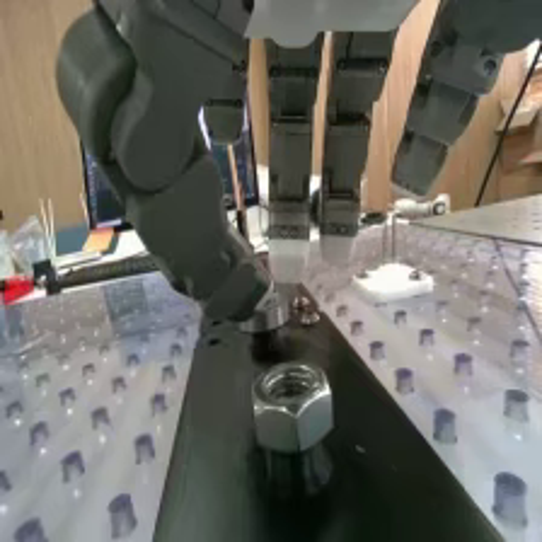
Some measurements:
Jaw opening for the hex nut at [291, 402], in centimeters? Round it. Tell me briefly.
Just about 2 centimeters.
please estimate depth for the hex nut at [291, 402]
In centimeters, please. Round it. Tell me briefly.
Depth: 8 centimeters.
